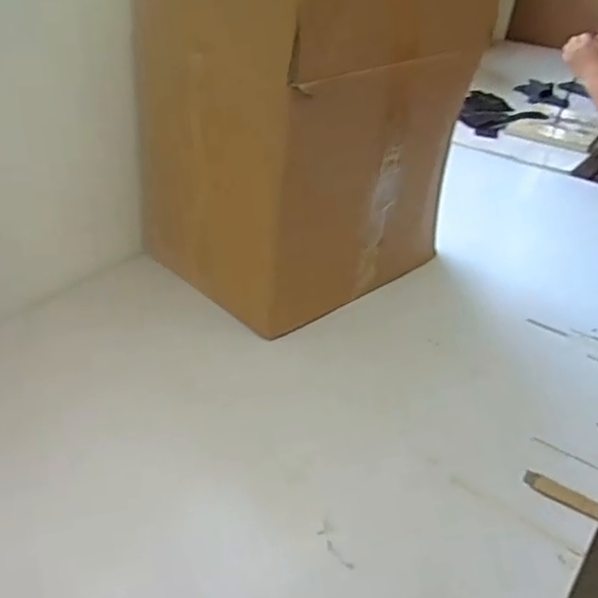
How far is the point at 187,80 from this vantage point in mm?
750

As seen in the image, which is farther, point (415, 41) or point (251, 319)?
point (251, 319)

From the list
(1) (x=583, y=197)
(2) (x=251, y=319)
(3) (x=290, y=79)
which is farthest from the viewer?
(1) (x=583, y=197)

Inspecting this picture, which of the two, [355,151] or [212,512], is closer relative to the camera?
[212,512]

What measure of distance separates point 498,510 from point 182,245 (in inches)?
20.40

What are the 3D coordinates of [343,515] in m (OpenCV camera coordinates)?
(0.042, 0.211, 0.625)

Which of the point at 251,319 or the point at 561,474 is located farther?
the point at 251,319

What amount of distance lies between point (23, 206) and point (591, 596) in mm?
1380

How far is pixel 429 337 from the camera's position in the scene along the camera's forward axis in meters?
0.865

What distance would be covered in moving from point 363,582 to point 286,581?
0.070 m

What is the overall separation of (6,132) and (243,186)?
1.000ft

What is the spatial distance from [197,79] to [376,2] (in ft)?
0.700

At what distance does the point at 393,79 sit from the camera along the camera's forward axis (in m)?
0.762

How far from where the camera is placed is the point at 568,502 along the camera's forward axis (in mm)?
674

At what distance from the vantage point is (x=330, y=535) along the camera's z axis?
23.81 inches

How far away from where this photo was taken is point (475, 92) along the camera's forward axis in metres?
1.903

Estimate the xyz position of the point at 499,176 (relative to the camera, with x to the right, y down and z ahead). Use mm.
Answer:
(404, -248, 1341)

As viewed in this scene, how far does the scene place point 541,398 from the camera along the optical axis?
2.662 ft

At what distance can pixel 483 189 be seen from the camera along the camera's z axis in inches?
51.83

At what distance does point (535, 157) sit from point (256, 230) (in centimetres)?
98.5

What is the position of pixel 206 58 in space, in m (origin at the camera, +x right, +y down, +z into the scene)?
(-0.105, -0.270, 0.717)

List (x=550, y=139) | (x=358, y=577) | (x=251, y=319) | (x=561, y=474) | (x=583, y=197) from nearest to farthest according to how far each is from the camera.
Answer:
(x=358, y=577)
(x=561, y=474)
(x=251, y=319)
(x=583, y=197)
(x=550, y=139)

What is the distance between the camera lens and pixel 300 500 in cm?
63.8
